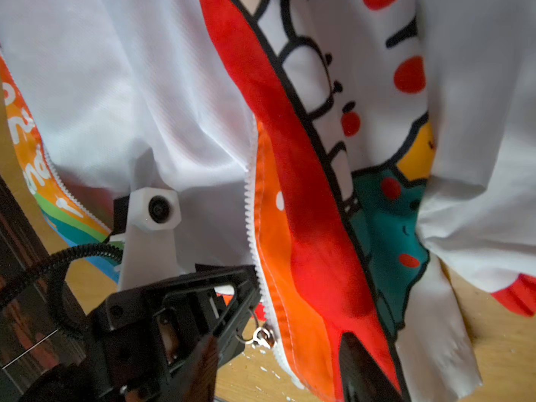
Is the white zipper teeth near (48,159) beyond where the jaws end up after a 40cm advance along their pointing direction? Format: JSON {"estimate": false}
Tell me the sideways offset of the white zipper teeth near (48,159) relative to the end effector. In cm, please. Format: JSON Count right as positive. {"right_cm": -20.2}
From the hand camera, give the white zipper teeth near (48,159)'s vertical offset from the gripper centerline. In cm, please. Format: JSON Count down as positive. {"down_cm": -1.6}
